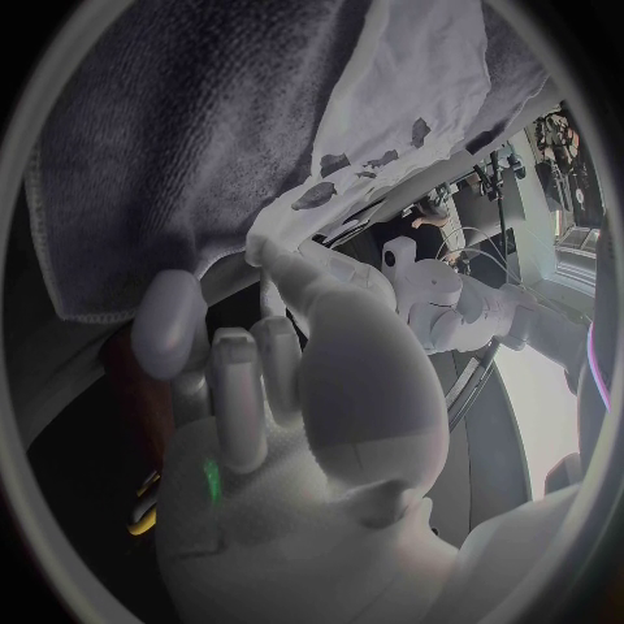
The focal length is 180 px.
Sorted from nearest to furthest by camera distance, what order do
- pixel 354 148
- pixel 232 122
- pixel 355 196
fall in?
pixel 232 122 < pixel 354 148 < pixel 355 196

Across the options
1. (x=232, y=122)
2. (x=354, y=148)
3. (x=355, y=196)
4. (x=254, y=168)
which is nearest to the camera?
(x=232, y=122)

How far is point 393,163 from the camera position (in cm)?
13.7

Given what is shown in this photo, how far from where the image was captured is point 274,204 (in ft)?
0.366

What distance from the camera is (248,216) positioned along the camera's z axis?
0.104m

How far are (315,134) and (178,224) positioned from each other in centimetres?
7.3

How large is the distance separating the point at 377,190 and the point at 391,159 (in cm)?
8.9

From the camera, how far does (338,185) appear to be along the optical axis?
136 millimetres

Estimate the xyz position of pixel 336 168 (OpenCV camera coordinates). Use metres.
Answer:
(0.020, -0.079, 0.105)

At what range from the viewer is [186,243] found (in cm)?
8.5

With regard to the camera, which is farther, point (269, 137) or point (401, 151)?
point (401, 151)

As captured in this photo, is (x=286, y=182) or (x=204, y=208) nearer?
(x=204, y=208)

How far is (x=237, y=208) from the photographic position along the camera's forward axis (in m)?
0.089

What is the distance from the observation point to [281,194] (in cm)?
10.3

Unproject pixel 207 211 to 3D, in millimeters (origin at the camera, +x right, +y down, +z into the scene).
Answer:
(-50, -40, 74)

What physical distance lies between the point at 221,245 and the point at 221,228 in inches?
0.87

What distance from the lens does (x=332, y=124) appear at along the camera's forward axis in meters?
0.063

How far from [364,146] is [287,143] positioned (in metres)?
0.060

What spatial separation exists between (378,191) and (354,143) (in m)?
0.163

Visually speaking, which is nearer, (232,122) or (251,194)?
(232,122)

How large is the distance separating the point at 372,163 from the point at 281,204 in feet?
0.268

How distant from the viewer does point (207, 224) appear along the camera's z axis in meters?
0.083

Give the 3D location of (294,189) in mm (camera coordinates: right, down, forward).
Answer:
(-8, -65, 106)
